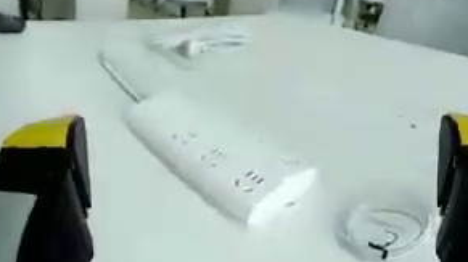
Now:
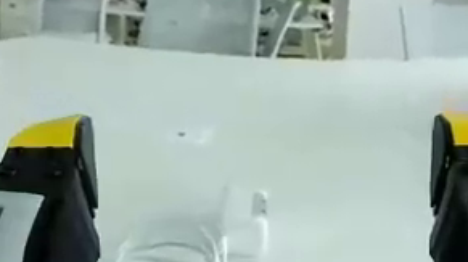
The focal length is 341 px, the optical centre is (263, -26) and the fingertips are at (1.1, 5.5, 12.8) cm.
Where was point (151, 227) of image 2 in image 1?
[383, 195]
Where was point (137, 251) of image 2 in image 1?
[368, 212]
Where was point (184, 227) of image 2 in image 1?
[408, 199]
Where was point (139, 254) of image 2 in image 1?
[368, 215]
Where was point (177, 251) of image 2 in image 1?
[398, 217]
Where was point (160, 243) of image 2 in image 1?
[385, 209]
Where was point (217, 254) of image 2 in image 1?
[430, 224]
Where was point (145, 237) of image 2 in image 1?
[376, 202]
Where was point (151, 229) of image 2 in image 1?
[383, 196]
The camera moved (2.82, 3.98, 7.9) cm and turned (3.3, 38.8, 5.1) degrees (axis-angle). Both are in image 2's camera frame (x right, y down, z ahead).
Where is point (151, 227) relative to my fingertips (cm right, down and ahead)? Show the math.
In image 1: (383, 195)
Lens distortion: too large to triangulate
Depth by eye: about 18.7 cm
Right of the camera: about -8.1 cm
Down from the camera: about 18.4 cm
Offset = (right, down, depth) - fingertips = (-8.1, 18.4, 18.7) - (1.1, 5.5, 12.8) = (-9.2, 12.9, 5.9) cm
Would the fingertips close on that exact spot? no
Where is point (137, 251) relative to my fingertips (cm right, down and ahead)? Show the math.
In image 1: (368, 212)
Lens distortion: too large to triangulate
Depth by eye: about 15.4 cm
Right of the camera: about -8.1 cm
Down from the camera: about 17.9 cm
Offset = (right, down, depth) - fingertips = (-8.1, 17.9, 15.4) - (1.1, 5.5, 12.8) = (-9.2, 12.4, 2.6) cm
Would the fingertips close on that exact spot? no
